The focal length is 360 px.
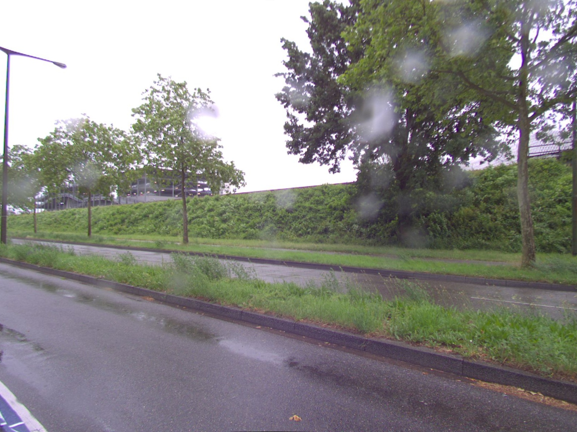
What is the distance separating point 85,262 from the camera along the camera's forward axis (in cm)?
1070

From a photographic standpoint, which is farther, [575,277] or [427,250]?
[427,250]

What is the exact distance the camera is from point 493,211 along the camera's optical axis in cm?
2432

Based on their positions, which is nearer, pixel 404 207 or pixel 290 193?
pixel 404 207

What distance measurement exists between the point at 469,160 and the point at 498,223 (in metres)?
5.15

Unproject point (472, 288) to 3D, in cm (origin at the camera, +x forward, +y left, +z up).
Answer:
(1090, -541, -207)

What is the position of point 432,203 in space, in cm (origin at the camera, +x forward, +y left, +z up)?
(2299, -901, 79)

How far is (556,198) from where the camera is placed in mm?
22320

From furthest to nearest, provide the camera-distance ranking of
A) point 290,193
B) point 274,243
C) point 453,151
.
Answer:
point 290,193 > point 274,243 > point 453,151

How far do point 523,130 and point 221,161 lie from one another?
677 inches

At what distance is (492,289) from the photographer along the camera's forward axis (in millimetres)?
10506

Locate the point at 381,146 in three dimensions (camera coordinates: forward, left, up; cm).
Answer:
(1932, -491, 359)

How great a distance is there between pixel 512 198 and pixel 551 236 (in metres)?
5.09

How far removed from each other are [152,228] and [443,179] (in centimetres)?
3620

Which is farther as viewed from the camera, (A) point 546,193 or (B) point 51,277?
(A) point 546,193

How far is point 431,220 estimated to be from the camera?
85.3 ft

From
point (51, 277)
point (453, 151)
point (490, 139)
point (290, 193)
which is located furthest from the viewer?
point (290, 193)

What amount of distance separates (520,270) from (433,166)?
33.5 ft

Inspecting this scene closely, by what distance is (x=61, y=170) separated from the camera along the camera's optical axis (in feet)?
94.0

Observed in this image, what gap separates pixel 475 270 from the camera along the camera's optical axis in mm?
11468

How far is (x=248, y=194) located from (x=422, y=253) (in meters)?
32.3

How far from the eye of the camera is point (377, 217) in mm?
24777

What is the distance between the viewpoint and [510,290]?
10114 mm
